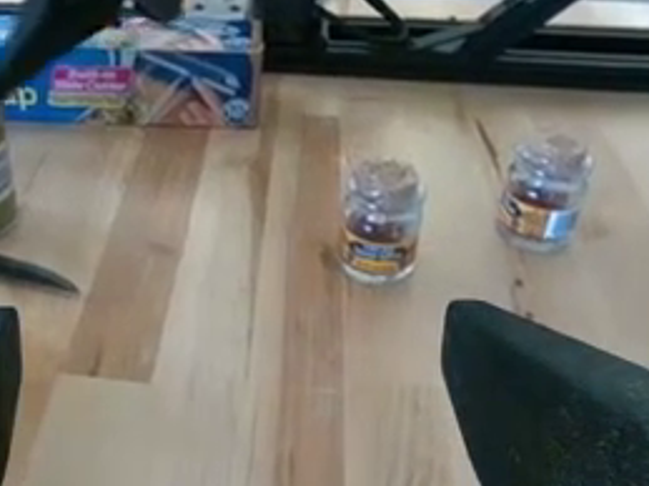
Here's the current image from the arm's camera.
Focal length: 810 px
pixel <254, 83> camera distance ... 54.0 centimeters
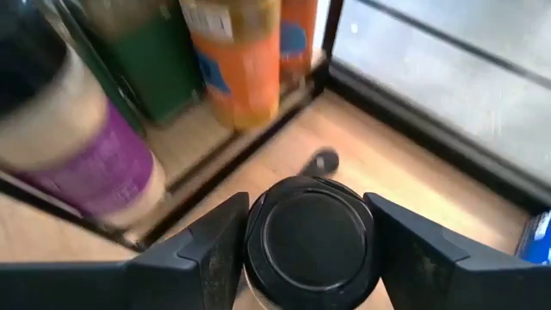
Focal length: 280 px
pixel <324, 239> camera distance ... 8.5 centimeters
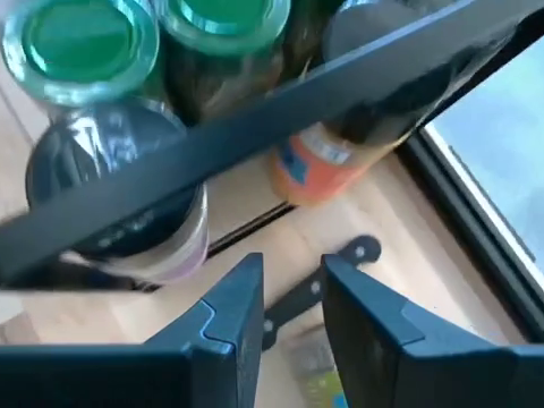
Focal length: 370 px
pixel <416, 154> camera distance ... 27.0 centimeters
